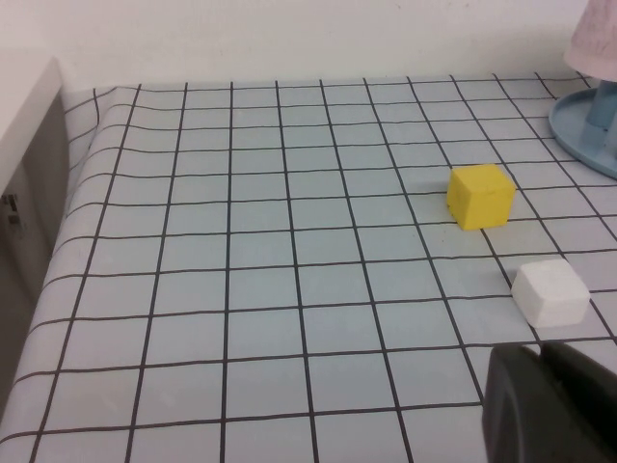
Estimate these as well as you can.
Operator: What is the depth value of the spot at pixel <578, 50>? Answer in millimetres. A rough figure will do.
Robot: 566
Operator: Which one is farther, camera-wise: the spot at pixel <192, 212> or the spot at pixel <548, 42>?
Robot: spot at pixel <548, 42>
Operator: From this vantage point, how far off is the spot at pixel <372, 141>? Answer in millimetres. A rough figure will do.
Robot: 591
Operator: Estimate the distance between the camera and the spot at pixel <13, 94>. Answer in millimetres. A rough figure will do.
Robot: 585
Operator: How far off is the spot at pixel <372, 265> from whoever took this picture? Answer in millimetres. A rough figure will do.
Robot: 440
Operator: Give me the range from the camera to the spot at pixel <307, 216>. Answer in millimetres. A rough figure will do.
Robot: 488
